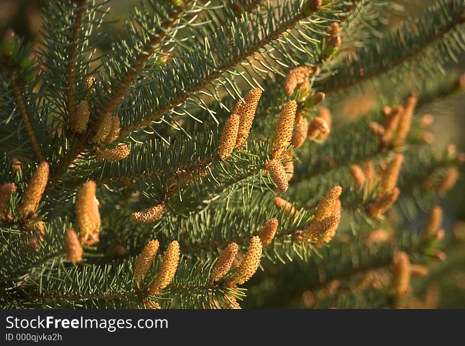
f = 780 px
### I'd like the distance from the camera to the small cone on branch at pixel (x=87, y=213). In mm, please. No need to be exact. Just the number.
350

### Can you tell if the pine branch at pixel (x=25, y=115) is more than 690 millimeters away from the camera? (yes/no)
no

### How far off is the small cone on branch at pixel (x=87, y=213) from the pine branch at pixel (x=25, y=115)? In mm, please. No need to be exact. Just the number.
61

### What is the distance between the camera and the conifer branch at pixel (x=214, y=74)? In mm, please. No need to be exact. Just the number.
379

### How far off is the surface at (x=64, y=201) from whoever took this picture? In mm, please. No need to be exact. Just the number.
402

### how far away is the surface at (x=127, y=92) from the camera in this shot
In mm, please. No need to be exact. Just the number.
377

